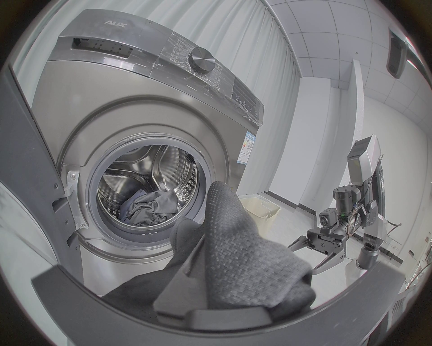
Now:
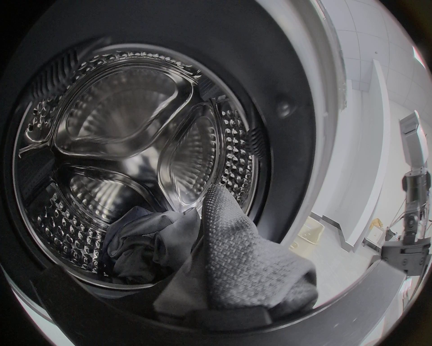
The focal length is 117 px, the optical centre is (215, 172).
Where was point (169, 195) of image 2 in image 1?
[159, 184]
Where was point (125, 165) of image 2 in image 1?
[133, 167]
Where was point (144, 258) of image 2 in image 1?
[146, 213]
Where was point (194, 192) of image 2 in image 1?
[175, 181]
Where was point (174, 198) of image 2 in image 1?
[162, 185]
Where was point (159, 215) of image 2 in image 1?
[153, 192]
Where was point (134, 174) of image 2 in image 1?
[137, 172]
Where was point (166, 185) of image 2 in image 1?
[156, 177]
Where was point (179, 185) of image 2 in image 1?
[165, 177]
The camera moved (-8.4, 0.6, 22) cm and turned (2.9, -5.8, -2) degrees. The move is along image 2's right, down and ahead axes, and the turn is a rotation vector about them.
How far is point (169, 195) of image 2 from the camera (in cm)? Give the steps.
In image 1: (159, 184)
Lens distortion: small
With the camera's turn undone = (159, 184) rotated by (-2.9, 5.8, 2) degrees = (172, 188)
Parallax in y = 188 - 195 = -7 px, too small to triangulate
Estimated depth ≈ 33.7 cm
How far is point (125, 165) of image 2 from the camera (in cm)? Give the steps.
In image 1: (133, 167)
Lens distortion: too large to triangulate
Estimated depth ≈ 23.3 cm
